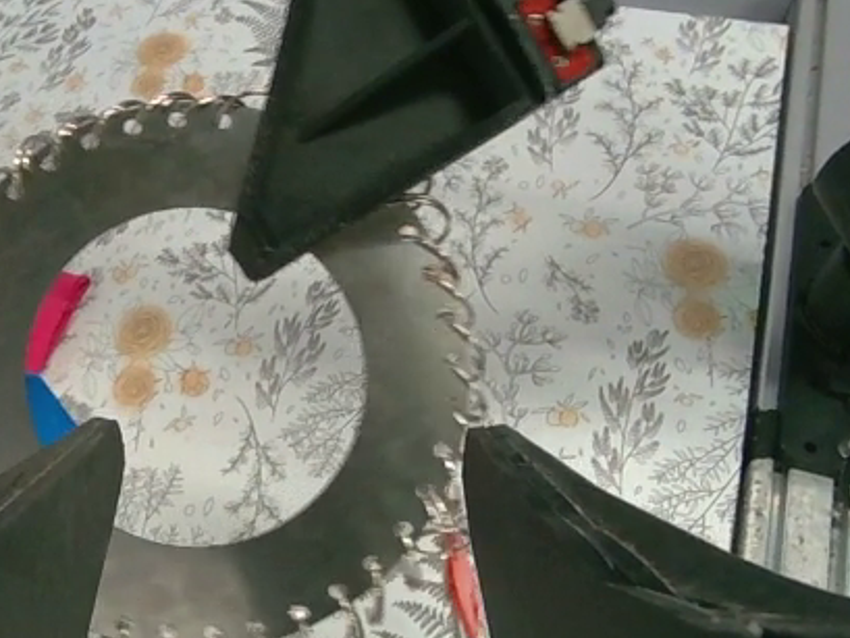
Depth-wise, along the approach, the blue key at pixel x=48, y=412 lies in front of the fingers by 4 centimeters.
